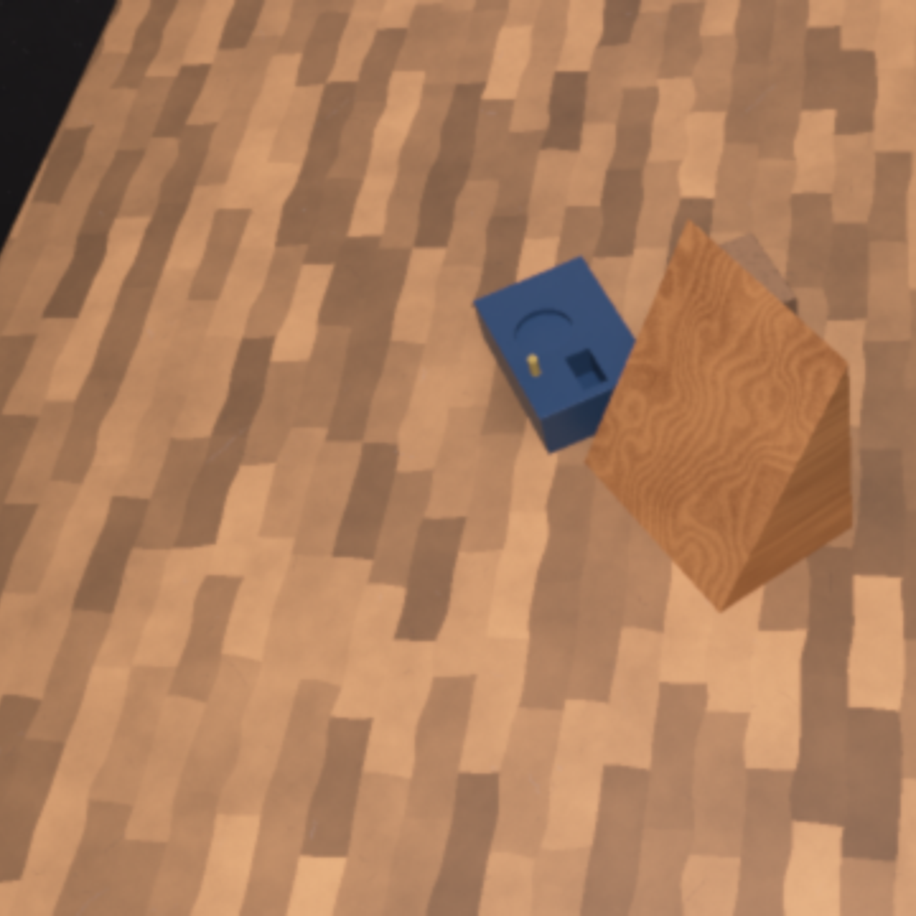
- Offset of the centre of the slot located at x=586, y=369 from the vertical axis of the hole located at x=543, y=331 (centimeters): 3.9 cm
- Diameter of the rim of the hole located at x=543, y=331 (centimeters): 3.3 cm
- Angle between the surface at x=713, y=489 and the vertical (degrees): 33°
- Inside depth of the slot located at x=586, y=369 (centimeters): 2.0 cm
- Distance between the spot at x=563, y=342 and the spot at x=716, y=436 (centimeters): 13.8 cm
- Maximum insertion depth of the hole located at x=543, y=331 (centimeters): 0.4 cm
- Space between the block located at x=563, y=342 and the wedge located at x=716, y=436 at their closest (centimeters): 0.5 cm
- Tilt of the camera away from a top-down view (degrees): 40°
